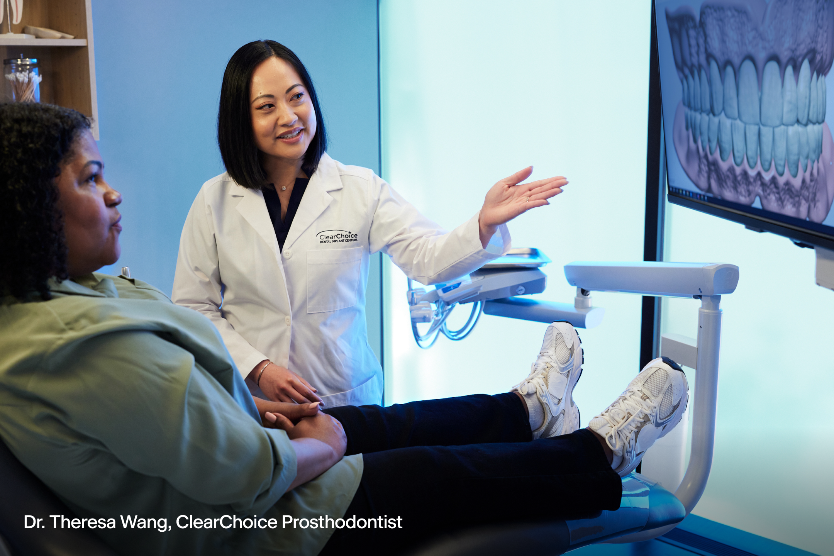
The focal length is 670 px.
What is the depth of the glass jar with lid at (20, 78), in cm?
188.2
